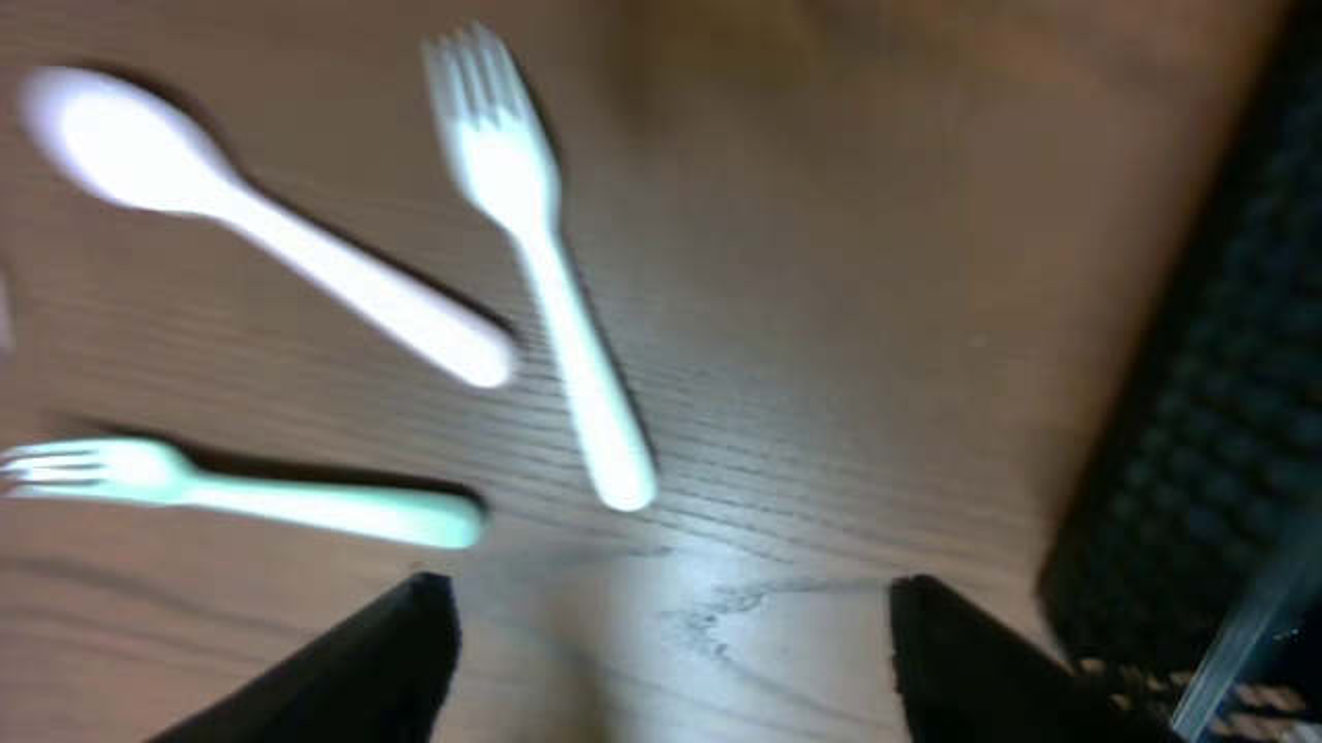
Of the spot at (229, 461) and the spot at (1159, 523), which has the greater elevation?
the spot at (1159, 523)

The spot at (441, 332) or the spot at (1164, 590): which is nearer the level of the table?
the spot at (441, 332)

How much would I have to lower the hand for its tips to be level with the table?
5.4 inches

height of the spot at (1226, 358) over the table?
1.6 inches

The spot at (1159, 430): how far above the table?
1.1 inches

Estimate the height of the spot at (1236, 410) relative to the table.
2.0 inches

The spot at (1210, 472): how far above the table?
2.1 inches

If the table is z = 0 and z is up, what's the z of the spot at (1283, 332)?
2.1 inches

